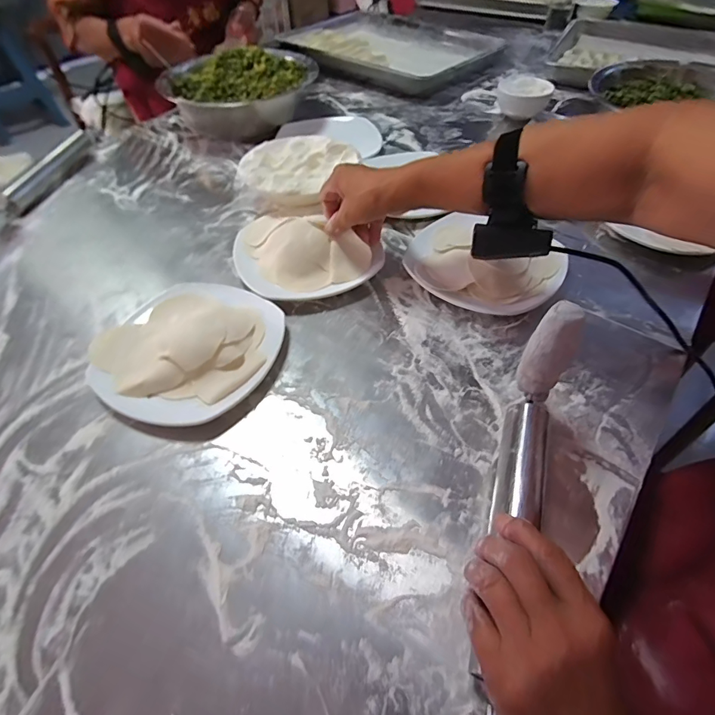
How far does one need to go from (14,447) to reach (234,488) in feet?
0.709

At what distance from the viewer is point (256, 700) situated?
0.275m

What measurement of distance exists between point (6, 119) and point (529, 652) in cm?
290.5

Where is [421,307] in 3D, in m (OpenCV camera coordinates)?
(0.075, -0.058, 0.494)

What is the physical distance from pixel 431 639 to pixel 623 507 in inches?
7.48

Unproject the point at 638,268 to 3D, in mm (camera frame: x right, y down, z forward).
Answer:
(362, -115, 544)

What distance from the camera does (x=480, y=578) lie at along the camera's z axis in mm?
259

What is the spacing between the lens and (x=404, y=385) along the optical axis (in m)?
0.424

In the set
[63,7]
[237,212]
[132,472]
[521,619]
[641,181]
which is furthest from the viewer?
[63,7]

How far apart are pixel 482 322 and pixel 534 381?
0.438 feet

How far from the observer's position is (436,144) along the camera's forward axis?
0.754m

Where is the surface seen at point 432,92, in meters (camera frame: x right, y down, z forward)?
(0.157, -0.555, 0.883)

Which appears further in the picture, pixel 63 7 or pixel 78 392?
pixel 63 7

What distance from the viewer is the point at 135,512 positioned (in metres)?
0.352

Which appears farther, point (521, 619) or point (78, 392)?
point (78, 392)

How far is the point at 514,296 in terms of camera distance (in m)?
0.481

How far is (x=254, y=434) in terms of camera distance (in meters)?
0.393

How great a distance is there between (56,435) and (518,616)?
0.413 m

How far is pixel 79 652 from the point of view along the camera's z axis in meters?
0.291

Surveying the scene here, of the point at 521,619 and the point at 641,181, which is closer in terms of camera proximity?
the point at 521,619

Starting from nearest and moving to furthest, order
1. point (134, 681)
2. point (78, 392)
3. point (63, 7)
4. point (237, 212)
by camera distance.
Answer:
point (134, 681), point (78, 392), point (237, 212), point (63, 7)

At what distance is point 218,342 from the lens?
0.418 m

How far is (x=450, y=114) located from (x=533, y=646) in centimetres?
88.6
